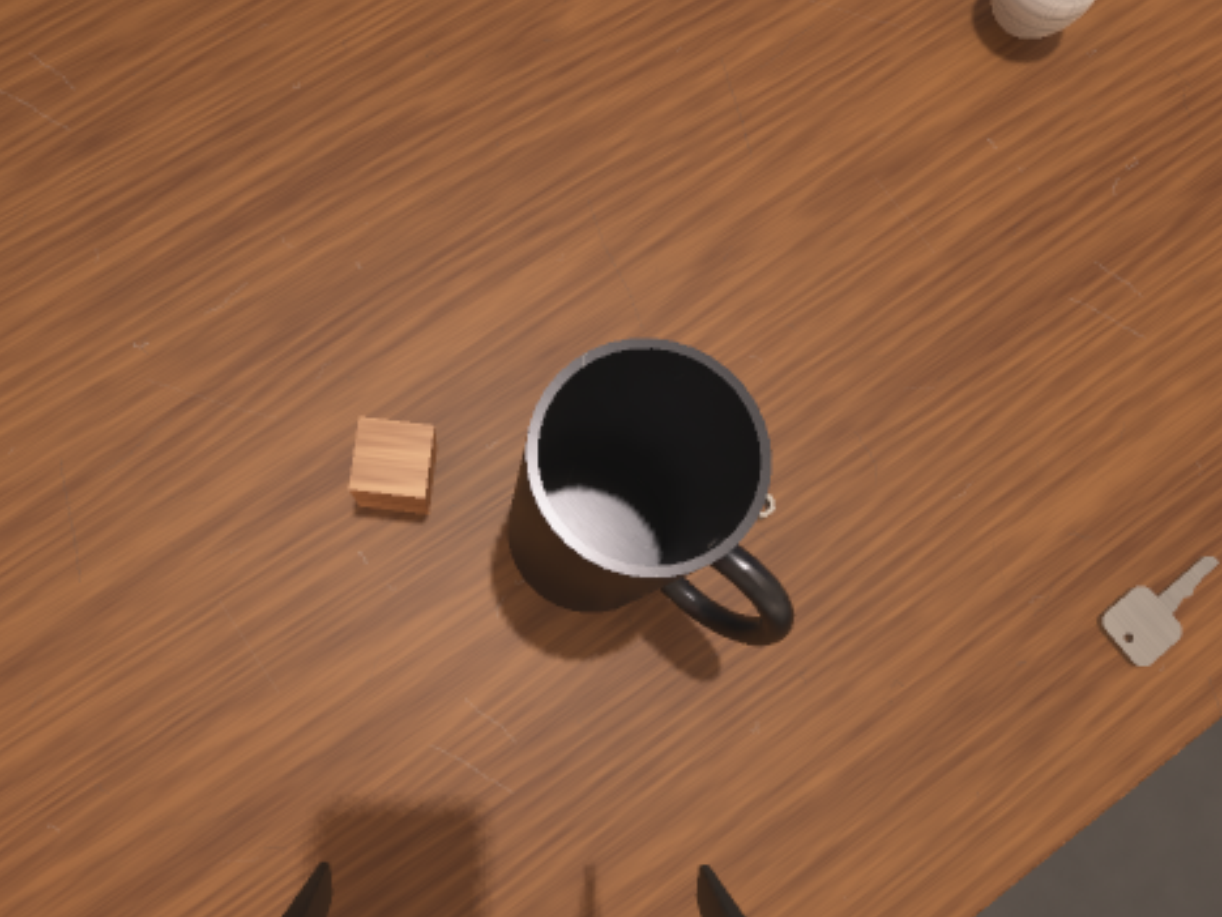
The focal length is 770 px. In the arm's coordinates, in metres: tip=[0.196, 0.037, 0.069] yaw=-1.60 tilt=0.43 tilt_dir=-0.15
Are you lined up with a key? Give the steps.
Key: pixel (1150, 615)
Where the gripper would land: (495, 797)
Gap right in the image: about 0.269 m
Gap up in the image: about 0.073 m
Image right, in the arm's axes = (cos(yaw), sin(yaw)) = (cos(-1.60), sin(-1.60)) = (-0.029, -1.000)
Image up, in the arm's axes = (-sin(yaw), cos(yaw)) = (1.000, -0.029)
Move = gap right * image right + gap up * image up = 0.269 * (-0.029, -1.000) + 0.073 * (1.000, -0.029) = (0.065, -0.271) m
Goal = tip + move = (0.196, 0.037) + (0.065, -0.271) = (0.261, -0.234) m
Length of the move = sqrt(0.065^2 + (-0.271)^2) = 0.279 m
Lined up (within 0.02 m)? 0.279 >= 0.02, so no
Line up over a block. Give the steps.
Block: pixel (392, 466)
Where the gripper would land: (495, 797)
Gap right in the image: about -0.040 m
Gap up in the image: about 0.124 m
Image right, in the arm's axes = (cos(yaw), sin(yaw)) = (cos(-1.60), sin(-1.60)) = (-0.029, -1.000)
Image up, in the arm's axes = (-sin(yaw), cos(yaw)) = (1.000, -0.029)
Move = gap right * image right + gap up * image up = -0.040 * (-0.029, -1.000) + 0.124 * (1.000, -0.029) = (0.125, 0.036) m
Goal = tip + move = (0.196, 0.037) + (0.125, 0.036) = (0.321, 0.073) m
Length of the move = sqrt(0.125^2 + 0.036^2) = 0.130 m
Lined up before the move (within 0.02 m)? 0.130 >= 0.02, so no
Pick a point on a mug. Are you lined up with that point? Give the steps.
Mug: pixel (646, 487)
Where the gripper would land: (495, 797)
Gap right in the image: about 0.061 m
Gap up in the image: about 0.124 m
Image right, in the arm's axes = (cos(yaw), sin(yaw)) = (cos(-1.60), sin(-1.60)) = (-0.029, -1.000)
Image up, in the arm's axes = (-sin(yaw), cos(yaw)) = (1.000, -0.029)
Move = gap right * image right + gap up * image up = 0.061 * (-0.029, -1.000) + 0.124 * (1.000, -0.029) = (0.122, -0.065) m
Goal = tip + move = (0.196, 0.037) + (0.122, -0.065) = (0.318, -0.028) m
Length of the move = sqrt(0.122^2 + (-0.065)^2) = 0.138 m
Lined up (within 0.02 m)? 0.138 >= 0.02, so no
